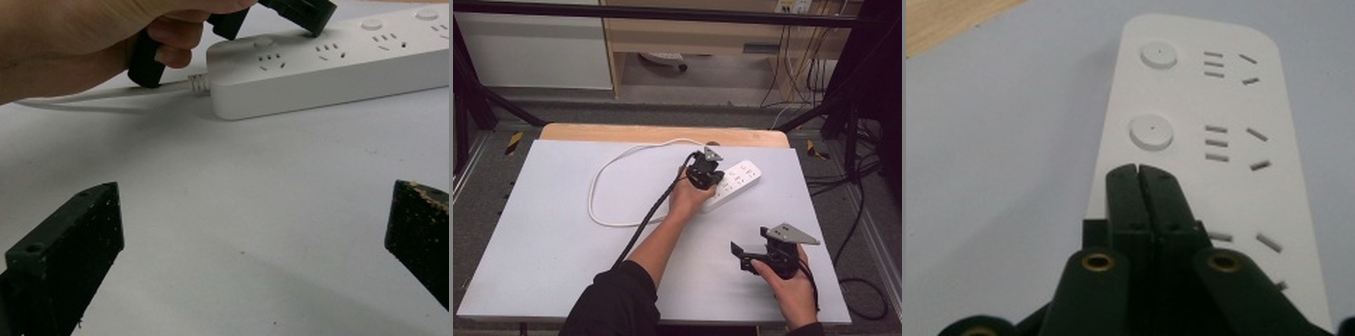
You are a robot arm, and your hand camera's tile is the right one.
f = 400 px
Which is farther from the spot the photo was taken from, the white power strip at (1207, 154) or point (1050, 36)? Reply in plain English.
Point (1050, 36) is further away.
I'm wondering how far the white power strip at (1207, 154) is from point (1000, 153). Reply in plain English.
roughly 8.4 cm
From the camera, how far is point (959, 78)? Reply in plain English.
Close to 18.3 cm.
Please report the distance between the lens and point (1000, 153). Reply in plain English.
Roughly 16.0 cm.
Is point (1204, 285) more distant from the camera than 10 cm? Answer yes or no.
No
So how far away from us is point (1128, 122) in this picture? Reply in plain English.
Maybe 13.6 cm.
